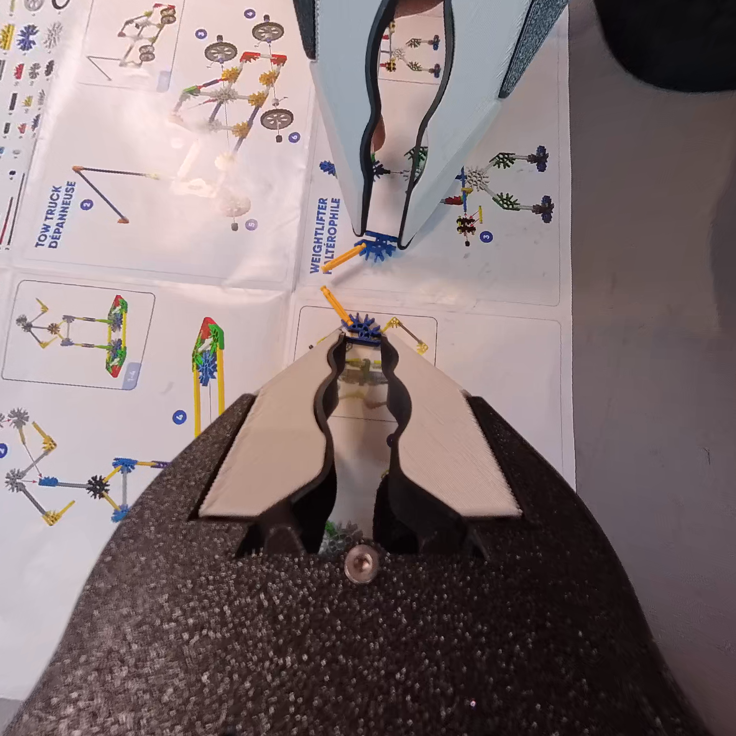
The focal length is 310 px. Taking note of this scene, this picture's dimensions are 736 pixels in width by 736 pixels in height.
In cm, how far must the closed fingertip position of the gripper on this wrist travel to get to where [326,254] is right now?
5.2

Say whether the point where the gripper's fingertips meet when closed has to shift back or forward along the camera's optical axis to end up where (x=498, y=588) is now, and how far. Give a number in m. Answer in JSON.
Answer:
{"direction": "back", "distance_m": 0.103}

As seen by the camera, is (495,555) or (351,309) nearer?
(495,555)

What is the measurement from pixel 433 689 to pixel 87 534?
0.173 meters

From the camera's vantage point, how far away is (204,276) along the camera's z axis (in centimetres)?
16.1

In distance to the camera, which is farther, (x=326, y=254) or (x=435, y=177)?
(x=326, y=254)

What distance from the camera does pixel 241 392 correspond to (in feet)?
0.498

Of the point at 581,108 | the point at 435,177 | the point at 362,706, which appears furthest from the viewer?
the point at 581,108

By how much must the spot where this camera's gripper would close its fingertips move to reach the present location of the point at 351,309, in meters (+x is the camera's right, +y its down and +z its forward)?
(-0.009, -0.016, 0.007)

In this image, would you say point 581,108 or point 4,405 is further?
point 581,108

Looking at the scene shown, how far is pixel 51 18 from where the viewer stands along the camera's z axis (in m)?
0.184

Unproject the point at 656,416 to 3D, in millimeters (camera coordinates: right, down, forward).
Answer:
(141, 23, 151)

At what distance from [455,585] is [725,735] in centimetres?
19.7

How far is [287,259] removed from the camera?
16.3cm

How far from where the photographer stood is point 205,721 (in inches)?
1.46

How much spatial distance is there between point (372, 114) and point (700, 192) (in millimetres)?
188

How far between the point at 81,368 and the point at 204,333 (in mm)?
61

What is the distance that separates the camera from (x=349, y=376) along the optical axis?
0.153 m

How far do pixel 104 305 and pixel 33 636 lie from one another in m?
0.150

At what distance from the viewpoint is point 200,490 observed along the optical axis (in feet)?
0.222

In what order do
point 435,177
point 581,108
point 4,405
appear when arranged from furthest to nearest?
1. point 581,108
2. point 4,405
3. point 435,177

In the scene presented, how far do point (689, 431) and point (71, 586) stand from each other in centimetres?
29.5

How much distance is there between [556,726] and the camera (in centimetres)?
3.7

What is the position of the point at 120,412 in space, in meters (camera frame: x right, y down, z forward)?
(-0.120, 0.021, 0.150)

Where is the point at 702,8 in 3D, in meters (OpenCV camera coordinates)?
(0.176, -0.190, 0.163)

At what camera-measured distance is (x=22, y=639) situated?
0.133 metres

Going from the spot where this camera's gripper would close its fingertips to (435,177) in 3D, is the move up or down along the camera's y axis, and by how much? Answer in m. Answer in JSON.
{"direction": "up", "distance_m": 0.064}
